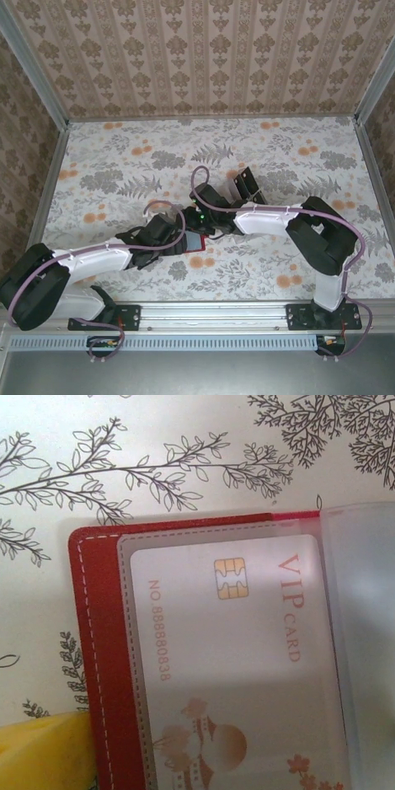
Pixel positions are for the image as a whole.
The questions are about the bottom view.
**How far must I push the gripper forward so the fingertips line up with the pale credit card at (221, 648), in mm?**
7

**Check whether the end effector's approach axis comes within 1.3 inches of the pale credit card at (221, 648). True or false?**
true

